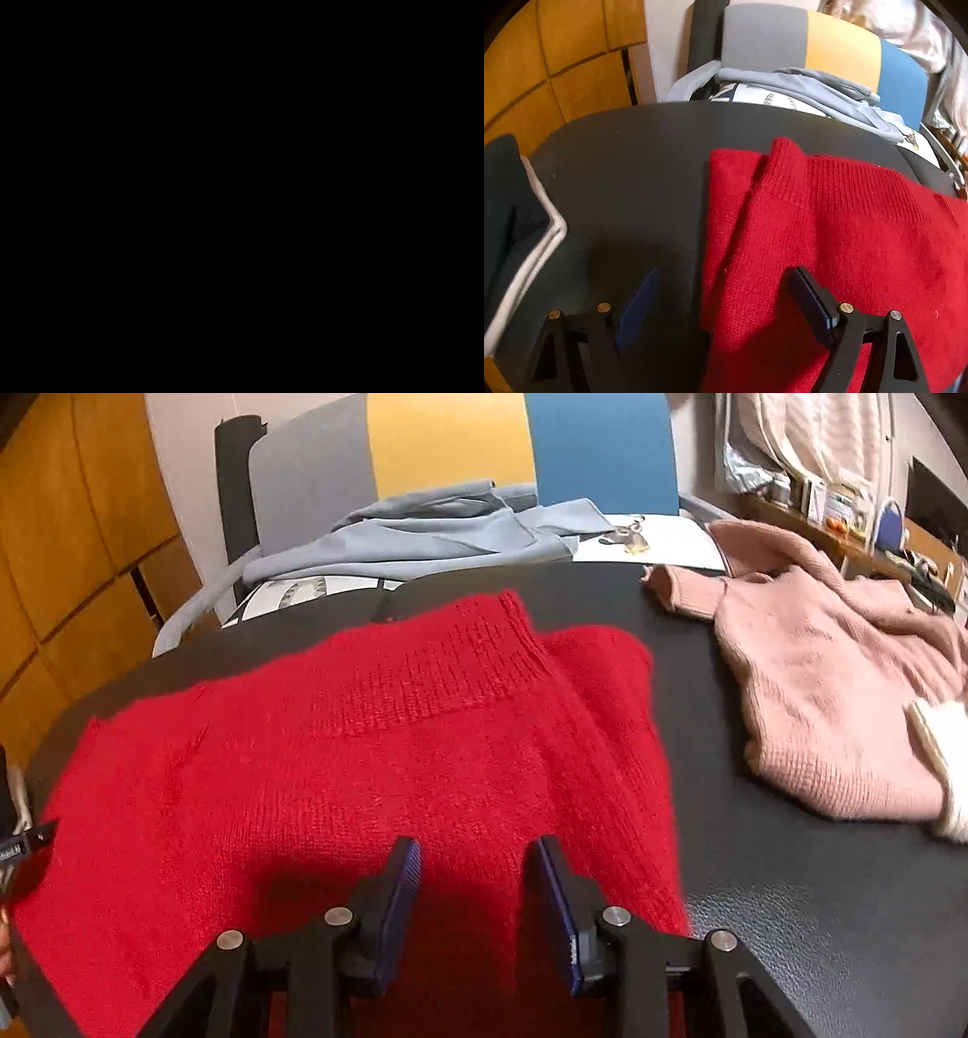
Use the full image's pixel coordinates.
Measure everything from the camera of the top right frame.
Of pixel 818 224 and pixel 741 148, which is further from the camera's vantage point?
pixel 741 148

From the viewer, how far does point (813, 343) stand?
7.5cm

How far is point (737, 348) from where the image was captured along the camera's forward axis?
0.077 meters

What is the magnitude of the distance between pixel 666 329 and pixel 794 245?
0.341 feet

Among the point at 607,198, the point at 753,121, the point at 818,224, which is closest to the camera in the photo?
the point at 818,224

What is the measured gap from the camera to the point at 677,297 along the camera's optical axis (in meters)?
0.117

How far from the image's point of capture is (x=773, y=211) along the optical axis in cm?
13.4

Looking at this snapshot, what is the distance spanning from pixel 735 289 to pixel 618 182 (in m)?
0.174

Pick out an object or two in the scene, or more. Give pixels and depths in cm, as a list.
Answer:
- dark round desk (625, 170): 20.8 cm

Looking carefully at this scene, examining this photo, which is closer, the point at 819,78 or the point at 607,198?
the point at 607,198

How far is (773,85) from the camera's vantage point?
23.38 inches

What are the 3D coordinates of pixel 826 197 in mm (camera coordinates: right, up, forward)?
(85, 1, 148)

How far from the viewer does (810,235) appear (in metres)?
0.129

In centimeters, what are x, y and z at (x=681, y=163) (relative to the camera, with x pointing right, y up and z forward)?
(-5.0, 3.7, 21.1)

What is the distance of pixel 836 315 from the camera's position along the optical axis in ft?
0.197

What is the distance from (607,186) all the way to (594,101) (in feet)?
2.358

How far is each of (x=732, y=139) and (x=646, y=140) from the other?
121 mm

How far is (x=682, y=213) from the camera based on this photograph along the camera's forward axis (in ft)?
0.541
